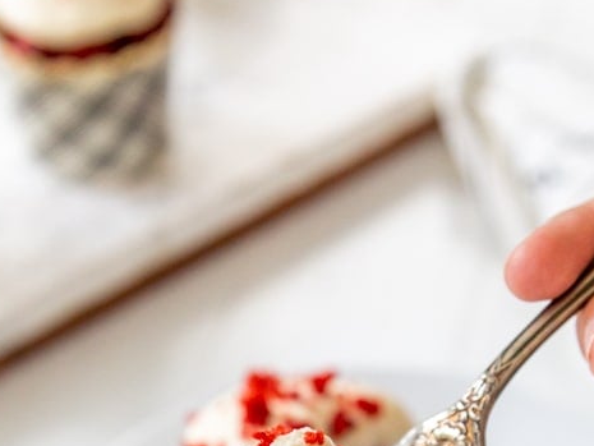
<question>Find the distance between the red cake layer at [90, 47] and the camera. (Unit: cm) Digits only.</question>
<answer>66.5</answer>
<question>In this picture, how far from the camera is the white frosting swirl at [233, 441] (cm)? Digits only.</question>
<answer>50.7</answer>
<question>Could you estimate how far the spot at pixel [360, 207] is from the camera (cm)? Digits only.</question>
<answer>71.4</answer>
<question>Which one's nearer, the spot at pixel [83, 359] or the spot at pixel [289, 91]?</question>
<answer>spot at pixel [83, 359]</answer>
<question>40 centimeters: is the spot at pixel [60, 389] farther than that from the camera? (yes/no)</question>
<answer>yes</answer>
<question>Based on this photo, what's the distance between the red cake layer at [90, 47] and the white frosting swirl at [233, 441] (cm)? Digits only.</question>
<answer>21.0</answer>
